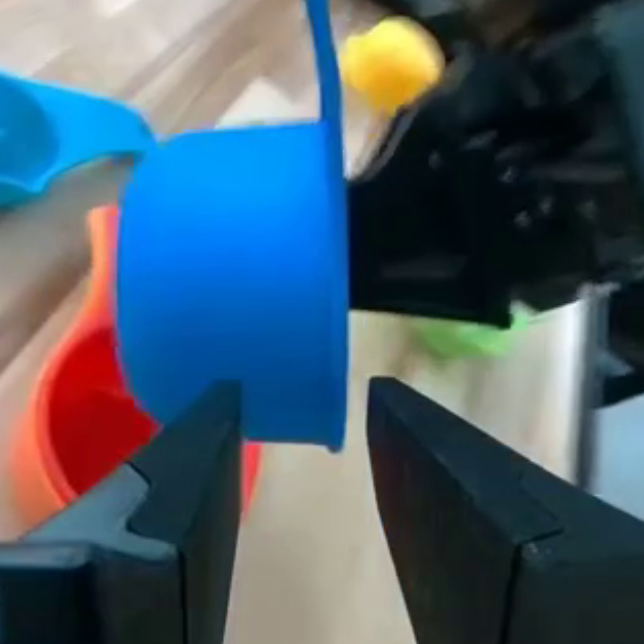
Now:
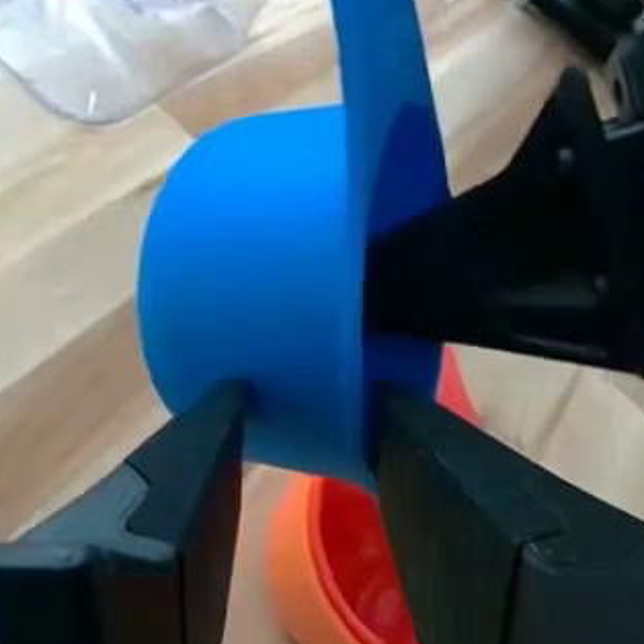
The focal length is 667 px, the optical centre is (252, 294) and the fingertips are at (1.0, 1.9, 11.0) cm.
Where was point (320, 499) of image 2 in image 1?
[50, 386]
